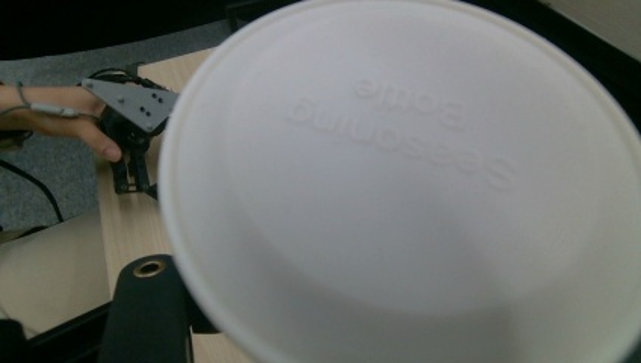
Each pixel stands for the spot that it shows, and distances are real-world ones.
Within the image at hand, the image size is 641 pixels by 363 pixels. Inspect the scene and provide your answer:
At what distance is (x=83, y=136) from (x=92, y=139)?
11 mm

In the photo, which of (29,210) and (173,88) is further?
(29,210)

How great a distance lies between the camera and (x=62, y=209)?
108.7 centimetres

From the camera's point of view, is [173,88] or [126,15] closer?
[173,88]

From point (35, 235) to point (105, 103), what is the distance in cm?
23.5

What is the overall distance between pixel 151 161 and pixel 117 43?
1.172m

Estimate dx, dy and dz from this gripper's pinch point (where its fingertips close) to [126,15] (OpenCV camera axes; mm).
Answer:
(-741, -632, 1121)

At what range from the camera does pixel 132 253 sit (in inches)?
14.75

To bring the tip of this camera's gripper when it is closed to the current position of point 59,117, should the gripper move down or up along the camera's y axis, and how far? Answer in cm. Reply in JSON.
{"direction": "up", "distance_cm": 7.6}

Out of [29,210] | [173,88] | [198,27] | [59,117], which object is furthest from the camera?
[198,27]

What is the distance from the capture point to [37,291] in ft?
1.319

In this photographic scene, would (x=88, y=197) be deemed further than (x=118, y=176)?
Yes

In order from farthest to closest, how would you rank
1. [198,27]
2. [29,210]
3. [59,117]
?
[198,27]
[29,210]
[59,117]

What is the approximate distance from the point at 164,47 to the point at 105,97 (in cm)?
126.0

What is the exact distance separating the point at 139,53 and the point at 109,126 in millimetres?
1238

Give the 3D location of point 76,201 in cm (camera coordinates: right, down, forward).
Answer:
(-82.6, 7.1, 110.6)

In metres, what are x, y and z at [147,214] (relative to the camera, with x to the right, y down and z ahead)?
(-0.212, 0.040, 0.402)

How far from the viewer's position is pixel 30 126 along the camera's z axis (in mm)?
356

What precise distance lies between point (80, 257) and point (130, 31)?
1183 mm

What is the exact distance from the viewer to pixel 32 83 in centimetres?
135.6

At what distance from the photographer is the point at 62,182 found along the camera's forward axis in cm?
114.4

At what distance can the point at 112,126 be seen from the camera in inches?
14.40

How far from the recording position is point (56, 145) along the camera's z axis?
48.12 inches

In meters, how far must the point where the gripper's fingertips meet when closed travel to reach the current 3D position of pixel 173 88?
0.488

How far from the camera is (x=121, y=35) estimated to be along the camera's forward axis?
1.282 meters

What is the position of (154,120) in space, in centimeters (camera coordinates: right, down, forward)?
(-17.6, -6.5, 35.0)
